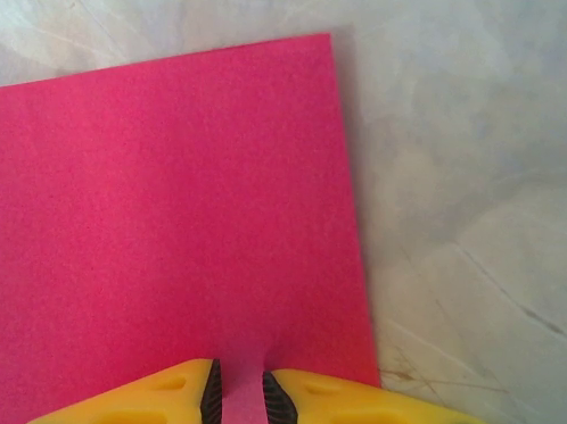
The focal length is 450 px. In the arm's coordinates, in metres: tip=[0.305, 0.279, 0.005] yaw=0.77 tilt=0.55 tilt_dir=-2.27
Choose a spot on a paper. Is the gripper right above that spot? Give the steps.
Paper: pixel (96, 229)
Spot straight below the gripper: (251, 381)
Error right in the image ≈ -0.032 m
Error up in the image ≈ 0.031 m
Image right, in the arm's axes = (cos(yaw), sin(yaw)) = (cos(0.77), sin(0.77)) = (0.718, 0.696)
Image up, in the arm's axes = (-sin(yaw), cos(yaw)) = (-0.696, 0.718)
Move = error right × image right + error up × image up = -0.032 × (0.718, 0.696) + 0.031 × (-0.696, 0.718) = (-0.045, 0.000) m
New position = tip + move = (0.305, 0.279) + (-0.045, 0.000) = (0.260, 0.279) m
Length of the move = √((-0.045)² + 0.000²) = 0.045 m
Lined up (within 0.02 m)? 0.045 ≥ 0.02, so no
